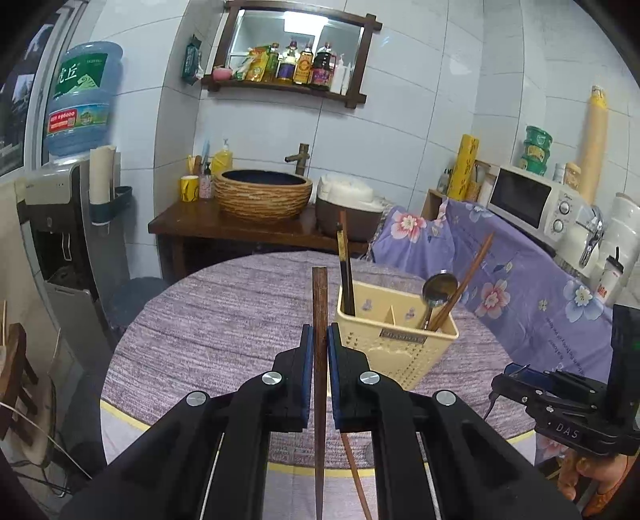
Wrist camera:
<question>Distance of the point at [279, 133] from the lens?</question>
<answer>1.024 m</answer>
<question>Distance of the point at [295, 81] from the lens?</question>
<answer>0.841 m</answer>
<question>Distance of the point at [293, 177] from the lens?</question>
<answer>1.024 m</answer>
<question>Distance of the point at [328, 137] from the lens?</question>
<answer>1.071 m</answer>
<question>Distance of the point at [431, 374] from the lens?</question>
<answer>0.372 m</answer>
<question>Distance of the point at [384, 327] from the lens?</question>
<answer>0.237 m</answer>
